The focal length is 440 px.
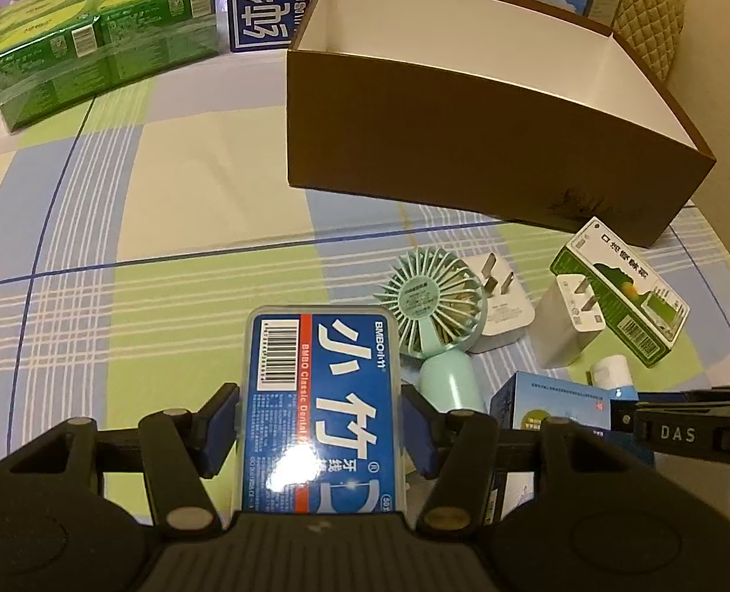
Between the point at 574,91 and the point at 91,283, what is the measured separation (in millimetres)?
563

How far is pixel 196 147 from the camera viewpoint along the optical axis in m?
0.350

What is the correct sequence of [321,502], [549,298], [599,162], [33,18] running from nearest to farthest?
[321,502], [549,298], [599,162], [33,18]

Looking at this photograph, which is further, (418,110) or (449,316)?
(418,110)

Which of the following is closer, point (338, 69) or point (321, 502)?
point (321, 502)

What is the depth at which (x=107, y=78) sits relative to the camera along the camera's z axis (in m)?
0.373

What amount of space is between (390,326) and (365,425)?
37 millimetres

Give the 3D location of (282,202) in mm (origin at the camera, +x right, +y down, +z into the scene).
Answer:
(-62, -72, 326)

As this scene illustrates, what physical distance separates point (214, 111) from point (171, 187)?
0.109m

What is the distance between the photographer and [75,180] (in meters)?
0.314

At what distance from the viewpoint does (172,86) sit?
40.0cm

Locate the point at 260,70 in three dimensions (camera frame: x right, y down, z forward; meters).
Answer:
(-0.110, -0.249, 0.431)

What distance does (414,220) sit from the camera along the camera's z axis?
0.332m

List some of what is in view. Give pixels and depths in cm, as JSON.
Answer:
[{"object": "floss case", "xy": [322, 401], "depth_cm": 13.5}, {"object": "checked-cloth bench", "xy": [177, 195], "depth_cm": 31.8}, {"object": "brown box", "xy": [472, 159], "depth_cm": 29.9}]

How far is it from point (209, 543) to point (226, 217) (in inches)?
11.31

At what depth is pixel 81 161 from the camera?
1.073ft

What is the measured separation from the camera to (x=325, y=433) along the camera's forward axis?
13.0 centimetres

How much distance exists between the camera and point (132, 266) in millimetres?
278
